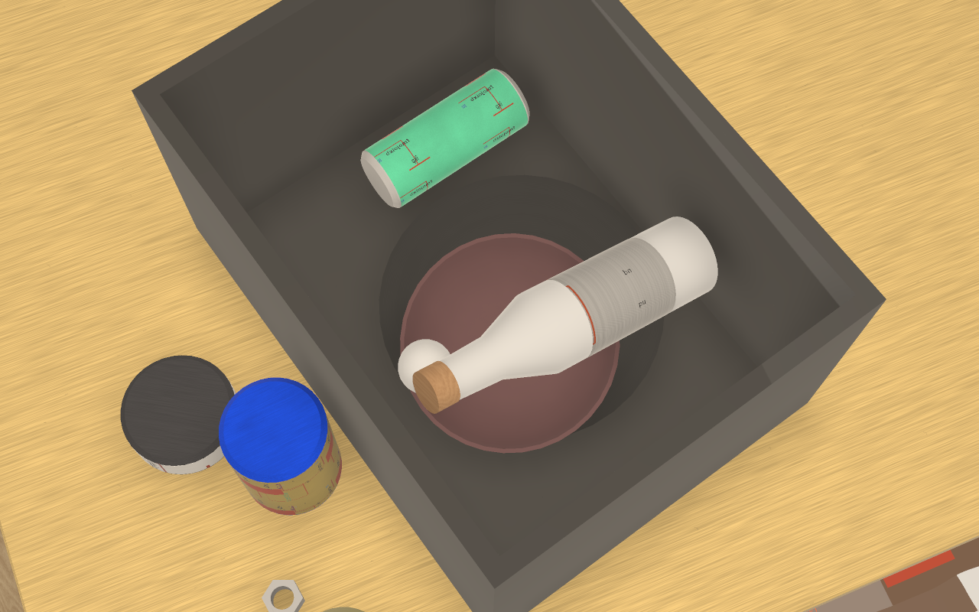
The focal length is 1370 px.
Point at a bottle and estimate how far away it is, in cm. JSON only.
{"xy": [578, 312], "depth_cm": 91.1}
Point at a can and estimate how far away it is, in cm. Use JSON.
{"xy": [445, 138], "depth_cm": 107.1}
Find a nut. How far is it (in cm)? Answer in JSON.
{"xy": [281, 586], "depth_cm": 98.7}
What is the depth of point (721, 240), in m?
0.975
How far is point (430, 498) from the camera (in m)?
0.800
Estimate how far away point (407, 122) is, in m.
1.133
